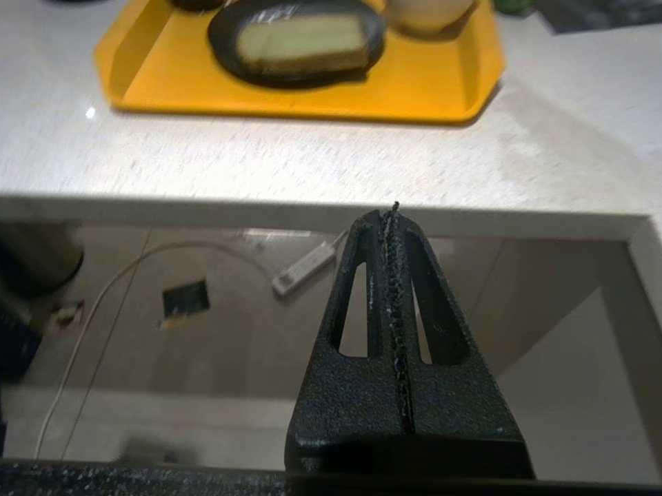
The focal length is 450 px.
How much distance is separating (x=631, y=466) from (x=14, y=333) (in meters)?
1.31

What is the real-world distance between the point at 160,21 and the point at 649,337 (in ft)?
2.09

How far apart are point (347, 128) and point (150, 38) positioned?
283mm

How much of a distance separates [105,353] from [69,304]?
0.21 m

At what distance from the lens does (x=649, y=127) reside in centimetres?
42.2

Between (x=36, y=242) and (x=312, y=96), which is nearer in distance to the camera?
(x=312, y=96)

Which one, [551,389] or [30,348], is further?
[30,348]

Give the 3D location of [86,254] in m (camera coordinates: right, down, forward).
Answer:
(-0.769, 0.020, 1.412)

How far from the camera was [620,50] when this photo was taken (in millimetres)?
500

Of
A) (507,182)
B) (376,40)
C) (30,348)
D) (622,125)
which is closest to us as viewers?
(507,182)

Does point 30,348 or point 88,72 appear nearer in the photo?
point 88,72

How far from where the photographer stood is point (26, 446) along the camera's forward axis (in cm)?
107.0

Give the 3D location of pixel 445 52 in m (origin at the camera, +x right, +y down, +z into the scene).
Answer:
(0.132, -0.224, 0.504)

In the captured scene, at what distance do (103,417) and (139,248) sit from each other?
0.53m

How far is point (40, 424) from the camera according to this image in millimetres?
1099

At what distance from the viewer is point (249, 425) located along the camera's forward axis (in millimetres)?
1082

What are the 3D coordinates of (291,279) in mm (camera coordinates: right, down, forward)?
(-113, 89, 1292)

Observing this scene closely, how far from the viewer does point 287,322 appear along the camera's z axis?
1245mm

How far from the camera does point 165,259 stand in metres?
1.39

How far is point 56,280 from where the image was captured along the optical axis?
1.32 meters

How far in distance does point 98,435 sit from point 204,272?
504 millimetres

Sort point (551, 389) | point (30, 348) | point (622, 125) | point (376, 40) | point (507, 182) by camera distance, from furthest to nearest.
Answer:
point (30, 348) > point (551, 389) > point (376, 40) > point (622, 125) > point (507, 182)

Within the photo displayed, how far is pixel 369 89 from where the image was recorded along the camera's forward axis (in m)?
0.47
